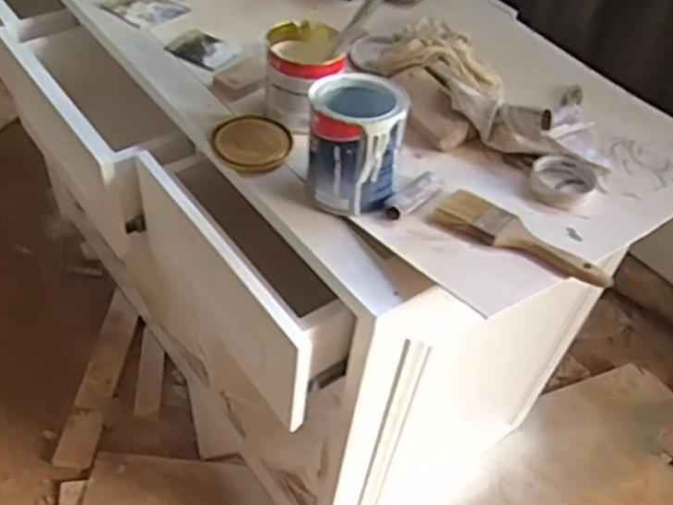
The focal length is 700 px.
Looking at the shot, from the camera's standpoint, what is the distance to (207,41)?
3.605 ft

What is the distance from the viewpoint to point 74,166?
104.4 centimetres

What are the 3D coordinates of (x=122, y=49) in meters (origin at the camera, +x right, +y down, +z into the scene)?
(-0.314, -0.297, 1.027)

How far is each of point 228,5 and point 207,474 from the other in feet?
3.035

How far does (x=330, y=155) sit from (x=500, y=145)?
0.274m

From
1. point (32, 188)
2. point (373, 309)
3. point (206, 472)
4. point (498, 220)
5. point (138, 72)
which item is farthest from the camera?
point (32, 188)

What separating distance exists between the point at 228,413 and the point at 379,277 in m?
0.805

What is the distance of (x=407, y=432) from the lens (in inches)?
59.30

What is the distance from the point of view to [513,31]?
3.891ft

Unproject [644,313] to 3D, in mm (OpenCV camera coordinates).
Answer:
(835, 167, 1908)

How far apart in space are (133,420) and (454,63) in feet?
3.396

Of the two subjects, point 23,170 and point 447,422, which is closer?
point 447,422

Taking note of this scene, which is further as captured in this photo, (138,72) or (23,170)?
(23,170)

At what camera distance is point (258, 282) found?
31.29 inches

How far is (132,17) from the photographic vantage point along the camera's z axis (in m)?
1.120

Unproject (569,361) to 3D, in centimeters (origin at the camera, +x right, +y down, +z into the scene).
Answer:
(60.7, 28.6, 182.8)

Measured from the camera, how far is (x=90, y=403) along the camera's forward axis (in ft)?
5.122

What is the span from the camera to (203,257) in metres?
0.866

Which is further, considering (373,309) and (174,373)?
(174,373)

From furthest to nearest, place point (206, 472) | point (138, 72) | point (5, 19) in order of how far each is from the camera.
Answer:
1. point (206, 472)
2. point (5, 19)
3. point (138, 72)

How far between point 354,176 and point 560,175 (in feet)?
1.004

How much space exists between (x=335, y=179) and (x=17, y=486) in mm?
1085

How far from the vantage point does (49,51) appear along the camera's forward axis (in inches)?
46.43
